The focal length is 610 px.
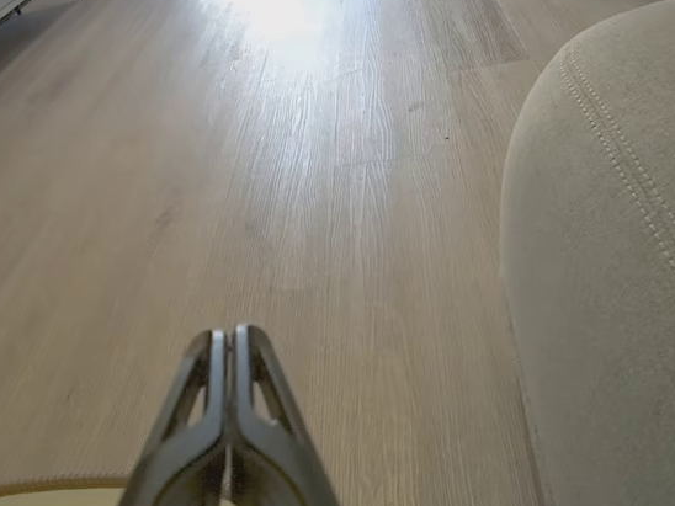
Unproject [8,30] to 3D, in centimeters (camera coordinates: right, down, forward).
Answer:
(-130.4, -89.4, 224.0)

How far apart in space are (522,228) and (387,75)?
0.871 metres

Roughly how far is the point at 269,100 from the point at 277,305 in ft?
2.067

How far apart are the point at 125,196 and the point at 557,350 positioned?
882mm

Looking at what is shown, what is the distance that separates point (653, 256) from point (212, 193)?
0.830 metres

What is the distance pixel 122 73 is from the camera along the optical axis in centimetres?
159.0

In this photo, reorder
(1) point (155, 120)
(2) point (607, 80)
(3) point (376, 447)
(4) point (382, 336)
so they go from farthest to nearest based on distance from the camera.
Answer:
(1) point (155, 120) > (4) point (382, 336) > (3) point (376, 447) > (2) point (607, 80)

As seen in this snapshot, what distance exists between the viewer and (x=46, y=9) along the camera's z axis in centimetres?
236.4

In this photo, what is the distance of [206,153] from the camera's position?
1.151 metres

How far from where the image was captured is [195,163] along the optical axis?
1.134 metres

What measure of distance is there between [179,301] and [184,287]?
2.8 centimetres

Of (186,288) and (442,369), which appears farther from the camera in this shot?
(186,288)

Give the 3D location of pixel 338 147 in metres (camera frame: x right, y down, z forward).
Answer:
(-0.001, -0.184, 1.086)

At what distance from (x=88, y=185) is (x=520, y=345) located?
3.025ft

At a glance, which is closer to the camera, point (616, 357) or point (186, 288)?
point (616, 357)

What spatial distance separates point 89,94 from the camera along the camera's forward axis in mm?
1522

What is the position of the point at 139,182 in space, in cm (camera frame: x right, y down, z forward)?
(-37.1, -13.2, 111.2)

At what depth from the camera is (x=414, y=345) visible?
0.718m

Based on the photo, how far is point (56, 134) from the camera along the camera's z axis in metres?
1.358

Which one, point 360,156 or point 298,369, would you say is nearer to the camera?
point 298,369

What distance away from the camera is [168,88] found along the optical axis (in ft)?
4.734

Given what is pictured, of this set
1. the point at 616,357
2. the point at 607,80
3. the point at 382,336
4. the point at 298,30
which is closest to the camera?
the point at 616,357

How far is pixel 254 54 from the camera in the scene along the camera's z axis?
1502 millimetres
